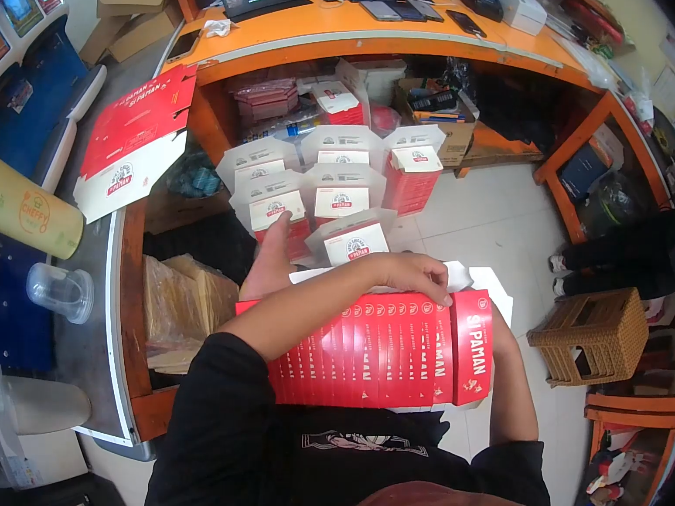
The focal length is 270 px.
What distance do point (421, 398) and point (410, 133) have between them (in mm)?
829

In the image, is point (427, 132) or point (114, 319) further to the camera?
point (427, 132)

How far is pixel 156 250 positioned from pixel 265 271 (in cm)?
93.8

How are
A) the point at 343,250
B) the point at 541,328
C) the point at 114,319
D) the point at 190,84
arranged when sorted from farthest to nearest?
the point at 541,328
the point at 343,250
the point at 190,84
the point at 114,319

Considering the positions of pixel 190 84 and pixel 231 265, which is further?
pixel 231 265

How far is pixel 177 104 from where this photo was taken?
0.39 m

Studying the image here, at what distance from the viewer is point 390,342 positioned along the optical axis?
376mm

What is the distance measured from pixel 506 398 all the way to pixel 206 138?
37.72 inches

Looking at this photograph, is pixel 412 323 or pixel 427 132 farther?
pixel 427 132

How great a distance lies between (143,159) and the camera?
352 millimetres

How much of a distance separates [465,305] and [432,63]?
56.83 inches

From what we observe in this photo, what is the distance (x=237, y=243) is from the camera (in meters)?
1.13

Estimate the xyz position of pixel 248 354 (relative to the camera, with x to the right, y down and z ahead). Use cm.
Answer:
(-10.2, 11.8, 28.5)

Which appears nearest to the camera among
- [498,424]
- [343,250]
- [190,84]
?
[498,424]

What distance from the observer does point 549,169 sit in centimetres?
113.8

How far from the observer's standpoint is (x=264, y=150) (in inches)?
33.37

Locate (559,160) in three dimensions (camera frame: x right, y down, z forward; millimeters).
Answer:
(1284, -530, 1087)

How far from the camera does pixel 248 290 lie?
0.55 meters

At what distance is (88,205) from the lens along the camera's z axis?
1.107ft

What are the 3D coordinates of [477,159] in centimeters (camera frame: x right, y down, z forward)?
(71.0, -46.6, 116.9)

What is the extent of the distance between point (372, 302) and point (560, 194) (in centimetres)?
144.9

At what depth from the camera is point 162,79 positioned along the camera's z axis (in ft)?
1.41

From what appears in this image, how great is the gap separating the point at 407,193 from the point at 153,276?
885mm
